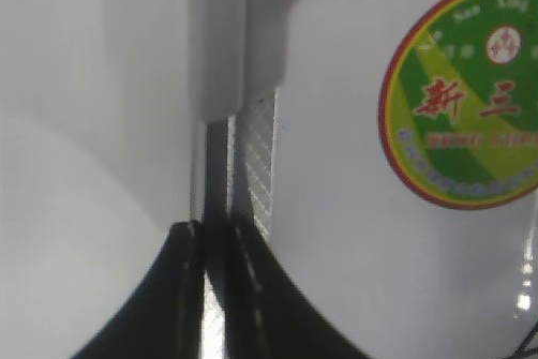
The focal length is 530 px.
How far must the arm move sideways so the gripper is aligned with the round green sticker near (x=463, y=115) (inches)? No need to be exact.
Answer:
Roughly 2 in right.
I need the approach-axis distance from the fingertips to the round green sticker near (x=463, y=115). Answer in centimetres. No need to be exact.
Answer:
Still 2 cm.
